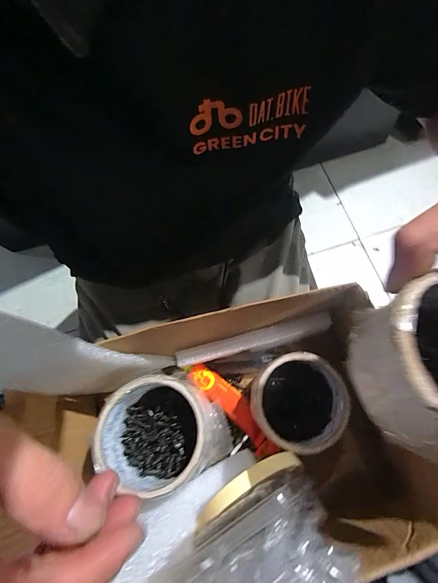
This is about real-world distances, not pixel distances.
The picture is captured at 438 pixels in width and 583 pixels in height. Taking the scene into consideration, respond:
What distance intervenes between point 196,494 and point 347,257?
796 millimetres

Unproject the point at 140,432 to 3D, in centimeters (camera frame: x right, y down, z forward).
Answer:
(-6.8, 12.5, 28.3)

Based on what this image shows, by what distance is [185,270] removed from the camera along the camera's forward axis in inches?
15.81

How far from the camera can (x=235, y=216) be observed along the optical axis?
1.301 feet

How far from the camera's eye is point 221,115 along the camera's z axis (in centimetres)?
23.6

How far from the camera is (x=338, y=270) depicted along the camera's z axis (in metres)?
0.905

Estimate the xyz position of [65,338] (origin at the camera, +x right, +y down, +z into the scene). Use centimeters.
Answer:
(-10.9, 3.4, 23.0)

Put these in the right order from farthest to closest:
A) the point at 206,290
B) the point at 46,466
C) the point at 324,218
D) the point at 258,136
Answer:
the point at 324,218
the point at 206,290
the point at 258,136
the point at 46,466

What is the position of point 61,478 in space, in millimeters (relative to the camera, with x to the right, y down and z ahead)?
(-63, 76, 131)

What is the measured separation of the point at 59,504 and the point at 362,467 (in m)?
0.280

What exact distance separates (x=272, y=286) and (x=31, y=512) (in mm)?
306

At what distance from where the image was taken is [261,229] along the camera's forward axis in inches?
16.15

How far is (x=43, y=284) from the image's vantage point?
1.003 m

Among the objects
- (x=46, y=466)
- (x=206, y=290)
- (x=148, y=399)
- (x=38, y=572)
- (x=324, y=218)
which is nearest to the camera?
(x=38, y=572)

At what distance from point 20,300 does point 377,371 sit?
105.5cm

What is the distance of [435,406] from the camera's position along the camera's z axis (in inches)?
4.63

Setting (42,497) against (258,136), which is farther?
(258,136)

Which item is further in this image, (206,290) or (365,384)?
(206,290)

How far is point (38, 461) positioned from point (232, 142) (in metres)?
0.252

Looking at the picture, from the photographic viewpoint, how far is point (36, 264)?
106.7 cm

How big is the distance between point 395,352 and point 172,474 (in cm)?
21.8

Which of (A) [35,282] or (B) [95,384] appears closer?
(B) [95,384]

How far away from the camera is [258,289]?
1.263 ft
